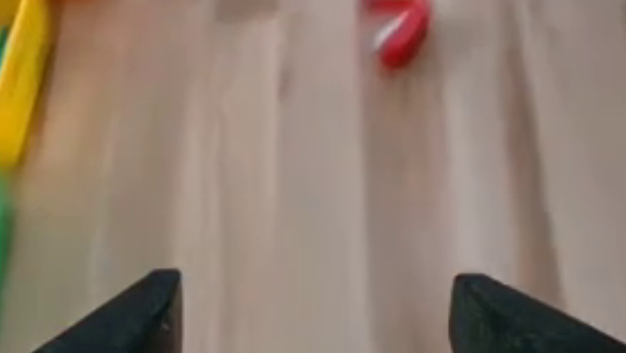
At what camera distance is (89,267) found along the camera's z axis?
1.220 ft

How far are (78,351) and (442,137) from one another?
1.070 ft

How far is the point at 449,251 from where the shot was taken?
360 millimetres

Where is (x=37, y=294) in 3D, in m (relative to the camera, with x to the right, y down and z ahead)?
(-0.142, 0.061, 0.367)

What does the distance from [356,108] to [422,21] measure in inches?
2.29

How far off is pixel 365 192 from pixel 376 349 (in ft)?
0.262

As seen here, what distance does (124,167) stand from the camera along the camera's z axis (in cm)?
39.6

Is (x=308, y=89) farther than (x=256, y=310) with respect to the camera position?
Yes

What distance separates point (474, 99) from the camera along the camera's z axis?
0.396m

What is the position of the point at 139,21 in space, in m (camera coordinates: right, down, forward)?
(-0.105, -0.093, 0.440)

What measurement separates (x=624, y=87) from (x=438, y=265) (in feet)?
0.449

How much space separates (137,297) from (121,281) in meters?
0.287

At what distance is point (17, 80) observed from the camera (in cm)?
38.4

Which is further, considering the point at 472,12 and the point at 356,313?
the point at 472,12

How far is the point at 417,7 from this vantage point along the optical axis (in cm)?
40.4

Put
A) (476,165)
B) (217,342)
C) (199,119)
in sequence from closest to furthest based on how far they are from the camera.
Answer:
(217,342) < (476,165) < (199,119)

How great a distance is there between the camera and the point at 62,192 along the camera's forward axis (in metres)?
0.393

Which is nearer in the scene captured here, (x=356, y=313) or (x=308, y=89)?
(x=356, y=313)

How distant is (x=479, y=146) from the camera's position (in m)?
0.383

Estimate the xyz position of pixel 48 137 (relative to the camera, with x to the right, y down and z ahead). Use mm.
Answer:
(-151, -22, 410)

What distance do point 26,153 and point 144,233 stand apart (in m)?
0.090

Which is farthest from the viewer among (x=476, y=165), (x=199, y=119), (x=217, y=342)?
(x=199, y=119)

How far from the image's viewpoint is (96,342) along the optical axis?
0.078 metres
